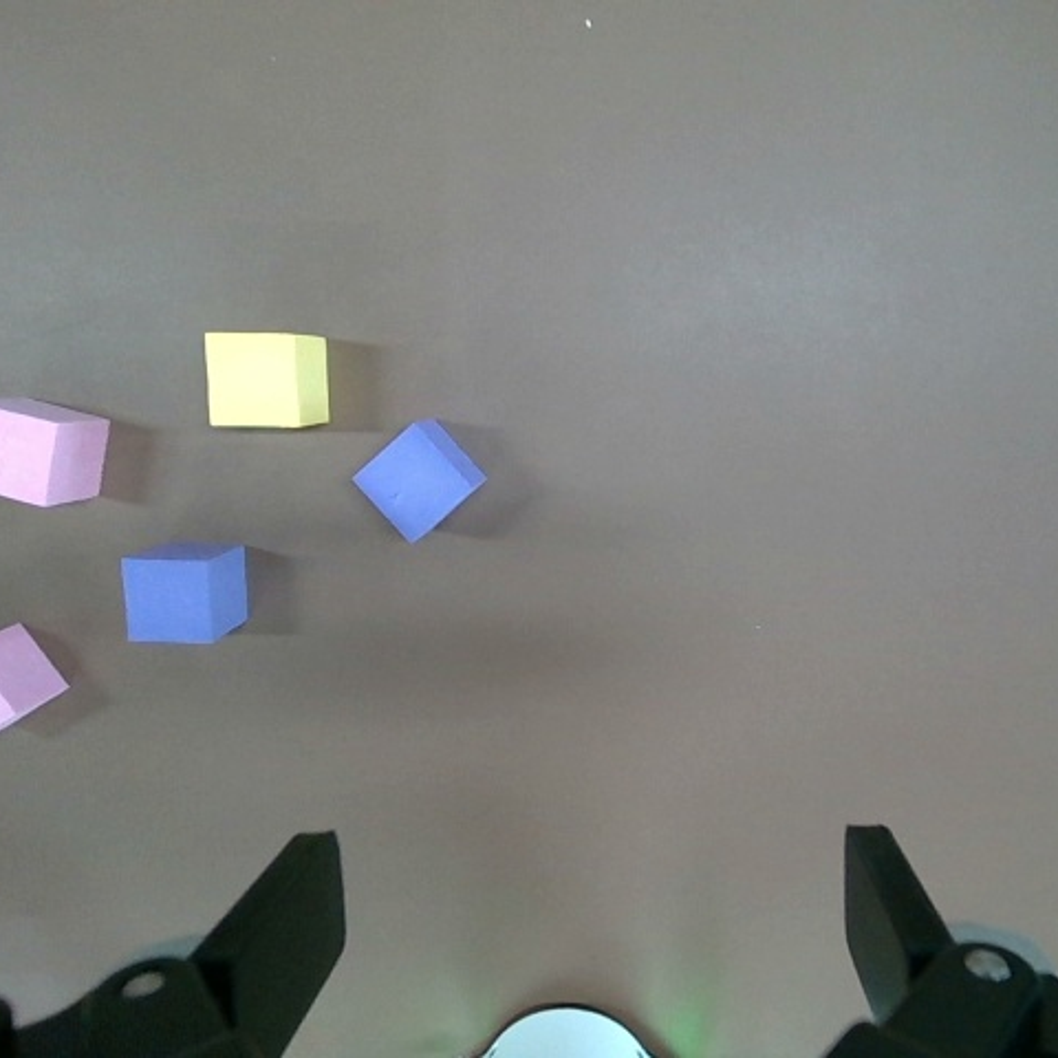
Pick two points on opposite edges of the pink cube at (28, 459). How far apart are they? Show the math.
Physical span ≈ 7.0 cm
Endpoints: (22, 501), (38, 403)
Span in the image = √((38 − 22)² + (501 − 403)²) = 99 px
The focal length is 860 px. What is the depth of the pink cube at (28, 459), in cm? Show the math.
Distance = focal length × physical span ÷ span in the image = 860 × 7.0 ÷ 99 = 60.8 cm
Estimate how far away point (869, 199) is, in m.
0.61
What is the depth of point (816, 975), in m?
0.72
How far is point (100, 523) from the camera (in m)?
0.65
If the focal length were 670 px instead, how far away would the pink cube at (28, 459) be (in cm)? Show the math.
Distance = focal length × physical span ÷ span in the image = 670 × 7.0 ÷ 99 = 47.4 cm
